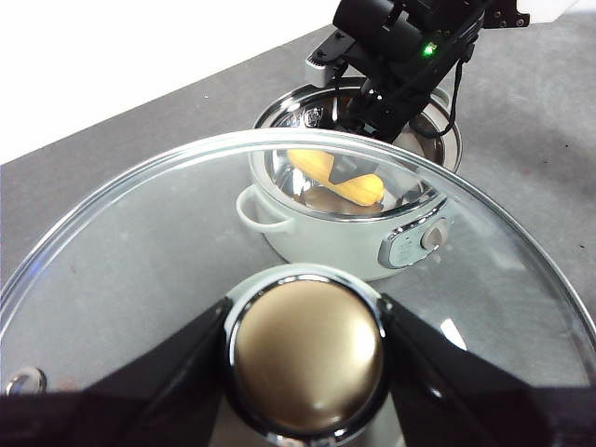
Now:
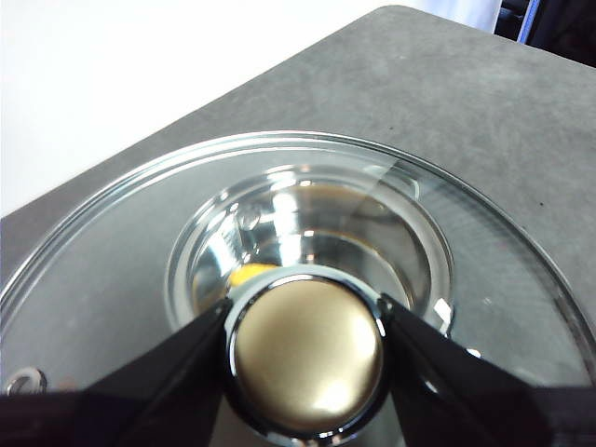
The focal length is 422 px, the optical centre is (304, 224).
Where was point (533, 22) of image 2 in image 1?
out of view
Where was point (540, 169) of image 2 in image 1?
[574, 119]
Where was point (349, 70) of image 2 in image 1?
hidden
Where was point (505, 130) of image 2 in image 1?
[550, 84]
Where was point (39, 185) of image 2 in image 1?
[151, 91]
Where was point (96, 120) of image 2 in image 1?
[199, 43]
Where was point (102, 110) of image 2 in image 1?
[205, 35]
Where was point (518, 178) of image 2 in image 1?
[552, 124]
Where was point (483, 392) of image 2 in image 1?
on the gripper
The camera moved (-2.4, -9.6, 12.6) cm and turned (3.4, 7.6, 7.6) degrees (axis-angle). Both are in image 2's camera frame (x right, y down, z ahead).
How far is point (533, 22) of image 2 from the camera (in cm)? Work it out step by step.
In image 1: out of view, so can't triangulate
Estimated depth ~ 116.9 cm
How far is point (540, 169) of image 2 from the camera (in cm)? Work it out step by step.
In image 1: (574, 119)
Lens distortion: small
Corrected for the turn = (574, 119) rotated by (-3.4, -7.6, -7.6) degrees = (485, 123)
Disparity in x = 485 - 540 = -55 px
Pixels from centre = 485 - 304 = 181 px
Depth = (focal length * move right - pixels from centre * move ahead) / disparity = (422 * (-2.4) - 181 * 12.6) / (-55) = (-1012.8 - 2280.6) / (-55) = -3293.4 / (-55) = 59.9 cm
